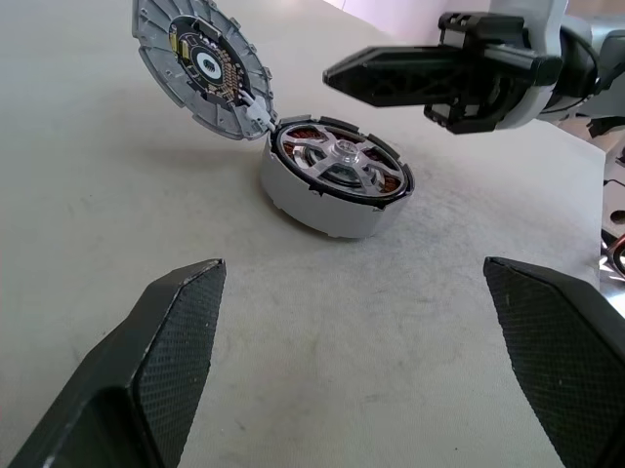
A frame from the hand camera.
Query: Suppose an object were set at the exact midpoint of the lid and the round silver-grey motor housing. Would it show up left of the lid in the image? Format: JSON
Result: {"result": "no"}
Query: Would panning the wrist camera slightly left bring the lid nearer the image centre? Format: JSON
Result: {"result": "yes"}
